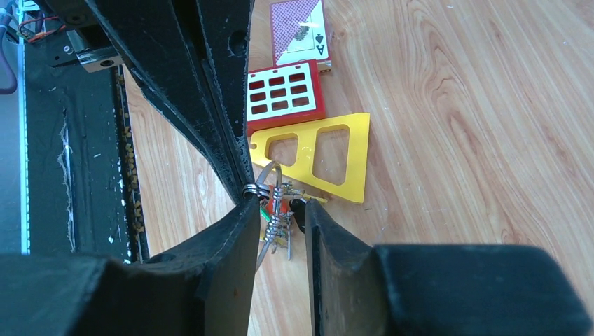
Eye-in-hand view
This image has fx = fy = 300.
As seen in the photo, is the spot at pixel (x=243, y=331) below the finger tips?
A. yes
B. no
A. yes

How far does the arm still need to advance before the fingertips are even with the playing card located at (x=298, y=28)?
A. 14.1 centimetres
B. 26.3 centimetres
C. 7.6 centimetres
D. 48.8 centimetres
B. 26.3 centimetres

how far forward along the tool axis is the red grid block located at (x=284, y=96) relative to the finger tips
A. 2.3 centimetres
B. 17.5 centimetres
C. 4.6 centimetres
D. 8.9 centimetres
B. 17.5 centimetres

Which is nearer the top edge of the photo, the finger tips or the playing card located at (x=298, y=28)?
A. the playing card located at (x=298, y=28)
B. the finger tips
A. the playing card located at (x=298, y=28)

